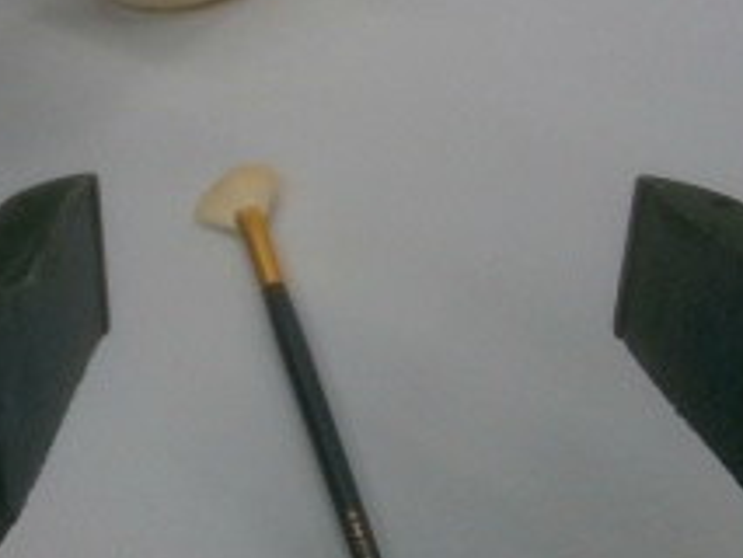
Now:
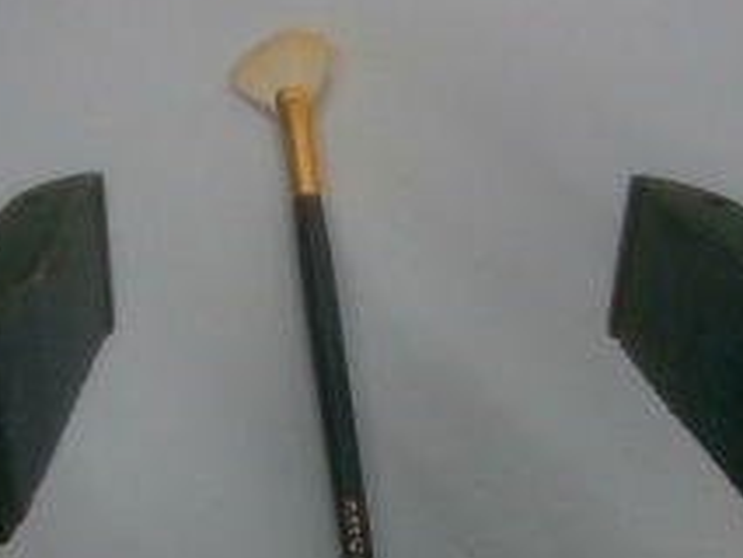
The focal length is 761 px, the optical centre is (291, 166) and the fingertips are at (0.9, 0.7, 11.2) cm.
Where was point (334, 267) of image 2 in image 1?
[306, 337]
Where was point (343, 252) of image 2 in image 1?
[313, 324]
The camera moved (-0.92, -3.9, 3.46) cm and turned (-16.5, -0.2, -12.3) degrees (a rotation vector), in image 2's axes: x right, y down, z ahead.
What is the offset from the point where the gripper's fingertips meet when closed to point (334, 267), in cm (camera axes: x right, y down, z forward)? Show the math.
Same point in image 1: (306, 337)
Lens distortion: small
Corrected for the turn = (306, 337) rotated by (16.5, 0.2, 12.3) degrees = (296, 116)
Disparity in y = 116 - 267 = -151 px
Pixels from centre = 116 - 166 = -50 px
Depth = (focal length × move down - pixels from centre × move ahead) / disparity = (761 × (-3.9) - (-50) × 3.46) / (-151) = (-2967.9 - (-173)) / (-151) = -2794.9 / (-151) = 18.5 cm
Right of the camera = (x - centre x) × depth / focal length = (334 - 291) × 18.5 / 761 = 1.0 cm
Down from the camera = (y - centre y) × depth / focal length = (267 - 166) × 18.5 / 761 = 2.5 cm
Offset = (right, down, depth) - fingertips = (1.0, 2.5, 18.5) - (0.9, 0.7, 11.2) = (0.1, 1.8, 7.3) cm
If I closed now, would that point be between the fingertips? no
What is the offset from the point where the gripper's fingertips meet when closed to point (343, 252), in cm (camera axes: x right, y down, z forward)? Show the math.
Same point in image 1: (313, 324)
Lens distortion: small
Corrected for the turn = (313, 324) rotated by (16.5, 0.2, 12.3) degrees = (305, 105)
Disparity in y = 105 - 252 = -147 px
Pixels from centre = 105 - 166 = -61 px
Depth = (focal length × move down - pixels from centre × move ahead) / disparity = (761 × (-3.9) - (-61) × 3.46) / (-147) = (-2967.9 - (-211.06)) / (-147) = -2756.84 / (-147) = 18.8 cm
Right of the camera = (x - centre x) × depth / focal length = (343 - 291) × 18.8 / 761 = 1.3 cm
Down from the camera = (y - centre y) × depth / focal length = (252 - 166) × 18.8 / 761 = 2.1 cm
Offset = (right, down, depth) - fingertips = (1.3, 2.1, 18.8) - (0.9, 0.7, 11.2) = (0.4, 1.4, 7.6) cm
If I closed now, would that point be between the fingertips? no
